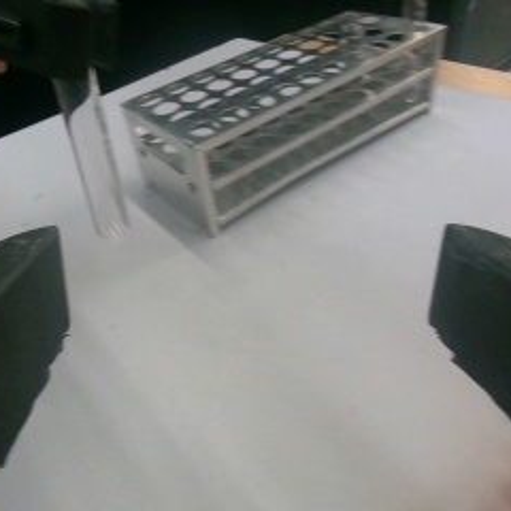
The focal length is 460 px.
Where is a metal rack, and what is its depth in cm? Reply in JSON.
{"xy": [288, 105], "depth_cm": 30.8}
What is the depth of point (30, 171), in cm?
43.7
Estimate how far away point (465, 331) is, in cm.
8.6
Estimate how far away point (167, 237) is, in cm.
33.5
